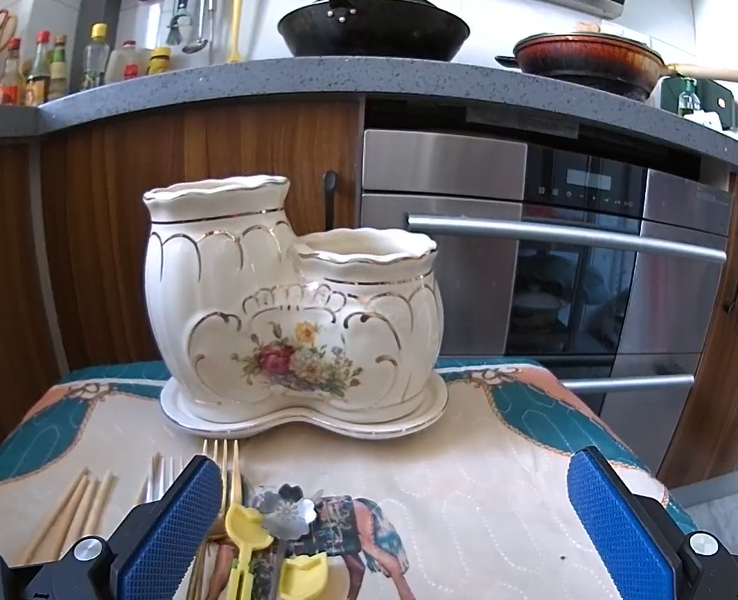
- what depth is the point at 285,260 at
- 22.2 centimeters.
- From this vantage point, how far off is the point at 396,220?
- 50.9 centimeters.
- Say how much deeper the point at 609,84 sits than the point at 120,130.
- 18.1 centimeters.
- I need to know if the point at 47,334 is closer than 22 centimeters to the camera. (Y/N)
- N.
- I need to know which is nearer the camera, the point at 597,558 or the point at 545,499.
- The point at 597,558.
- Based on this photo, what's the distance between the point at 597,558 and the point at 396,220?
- 42.4 centimeters.
